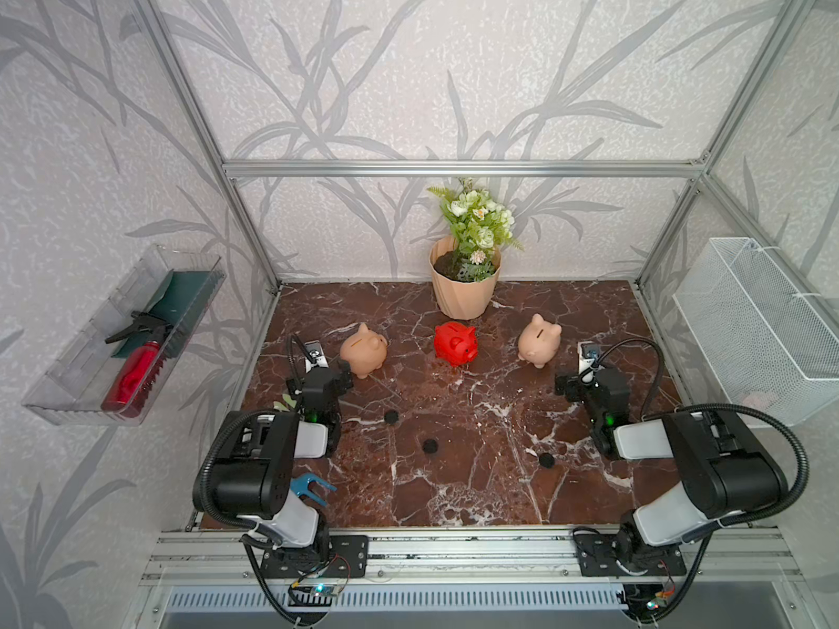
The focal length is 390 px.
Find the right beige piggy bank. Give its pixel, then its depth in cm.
(539, 340), 97.4 cm
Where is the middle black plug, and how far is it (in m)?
(430, 446), 0.899 m
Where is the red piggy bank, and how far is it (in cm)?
(454, 343), 95.6 cm
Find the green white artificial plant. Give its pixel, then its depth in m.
(476, 224), 0.932 m
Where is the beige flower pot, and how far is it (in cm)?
(465, 282), 98.2 cm
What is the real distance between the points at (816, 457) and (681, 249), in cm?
59.2
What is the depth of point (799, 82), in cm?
73.1
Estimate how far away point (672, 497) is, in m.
0.563
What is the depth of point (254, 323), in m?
1.161
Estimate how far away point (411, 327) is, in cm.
111.8
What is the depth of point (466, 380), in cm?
100.6
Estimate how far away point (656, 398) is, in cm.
97.2
